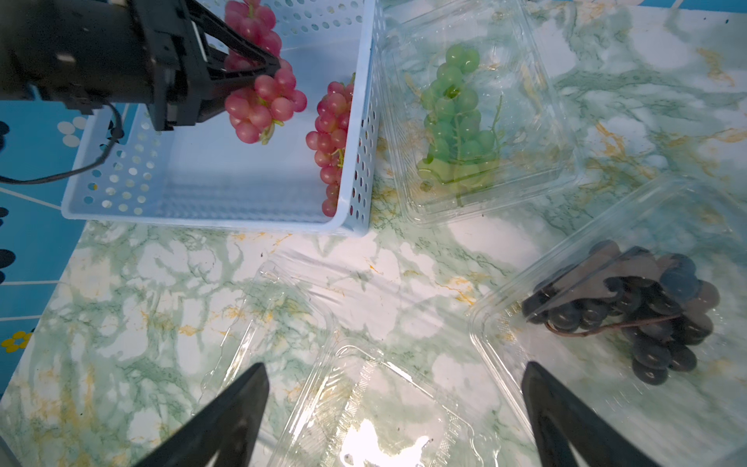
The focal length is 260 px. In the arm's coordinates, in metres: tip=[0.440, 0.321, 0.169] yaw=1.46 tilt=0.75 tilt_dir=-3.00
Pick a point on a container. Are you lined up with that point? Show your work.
Container: pixel (465, 176)
Going straight down, the gripper lands at: (427, 333)
Gap right in the picture ≈ 0.040 m
Gap up in the picture ≈ 0.130 m
Picture right, in the arm's axes = (cos(yaw), sin(yaw)) = (cos(1.46), sin(1.46)) = (0.111, 0.994)
Picture up, in the arm's axes = (-sin(yaw), cos(yaw)) = (-0.994, 0.111)
Move = gap right * picture right + gap up * picture up = 0.040 * (0.111, 0.994) + 0.130 * (-0.994, 0.111) = (-0.125, 0.054) m
Target = tip + move = (0.440, 0.321) + (-0.125, 0.054) = (0.315, 0.375) m
Length of the move = sqrt((-0.125)^2 + 0.054^2) = 0.136 m
Lined up (within 0.02 m)? 0.136 >= 0.02, so no
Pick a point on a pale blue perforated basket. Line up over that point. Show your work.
Pale blue perforated basket: pixel (185, 176)
Going straight down, the gripper lands at: (427, 333)
Gap right in the picture ≈ -0.321 m
Gap up in the picture ≈ 0.178 m
Picture right, in the arm's axes = (cos(yaw), sin(yaw)) = (cos(1.46), sin(1.46)) = (0.111, 0.994)
Picture up, in the arm's axes = (-sin(yaw), cos(yaw)) = (-0.994, 0.111)
Move = gap right * picture right + gap up * picture up = -0.321 * (0.111, 0.994) + 0.178 * (-0.994, 0.111) = (-0.213, -0.299) m
Target = tip + move = (0.440, 0.321) + (-0.213, -0.299) = (0.227, 0.022) m
Length of the move = sqrt((-0.213)^2 + (-0.299)^2) = 0.367 m
Lined up before the move (within 0.02 m)? 0.367 >= 0.02, so no
